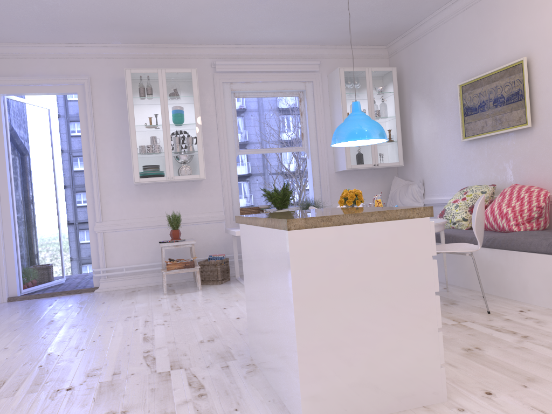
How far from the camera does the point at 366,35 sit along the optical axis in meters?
6.12

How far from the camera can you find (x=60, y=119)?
28.6 feet

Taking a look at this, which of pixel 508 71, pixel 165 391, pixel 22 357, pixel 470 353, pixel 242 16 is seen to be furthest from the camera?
pixel 242 16

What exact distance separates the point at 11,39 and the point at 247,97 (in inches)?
109

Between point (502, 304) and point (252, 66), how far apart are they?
4101 millimetres

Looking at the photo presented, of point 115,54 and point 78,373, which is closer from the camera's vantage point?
point 78,373

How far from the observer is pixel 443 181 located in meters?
5.72

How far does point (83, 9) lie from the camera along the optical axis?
468cm

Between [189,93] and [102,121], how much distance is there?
1.12 metres

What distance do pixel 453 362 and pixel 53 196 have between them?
5665 mm

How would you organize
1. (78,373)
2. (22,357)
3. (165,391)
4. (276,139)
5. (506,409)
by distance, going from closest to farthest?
(506,409)
(165,391)
(78,373)
(22,357)
(276,139)

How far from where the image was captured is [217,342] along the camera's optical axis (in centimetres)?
320

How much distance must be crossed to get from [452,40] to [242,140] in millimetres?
2779

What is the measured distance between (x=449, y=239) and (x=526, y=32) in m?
2.00

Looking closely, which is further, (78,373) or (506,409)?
(78,373)

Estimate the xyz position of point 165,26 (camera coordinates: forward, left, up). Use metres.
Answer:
(5.29, 1.22, 2.00)

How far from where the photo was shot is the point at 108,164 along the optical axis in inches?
226

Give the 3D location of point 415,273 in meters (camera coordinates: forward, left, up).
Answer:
(2.02, -0.59, -0.28)

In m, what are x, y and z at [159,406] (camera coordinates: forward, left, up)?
(2.24, 0.54, -0.93)

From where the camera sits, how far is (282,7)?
5029 millimetres

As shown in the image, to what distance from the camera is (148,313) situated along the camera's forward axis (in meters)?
4.27

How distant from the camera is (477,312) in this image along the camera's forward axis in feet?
11.2

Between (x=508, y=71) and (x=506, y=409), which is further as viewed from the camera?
(x=508, y=71)
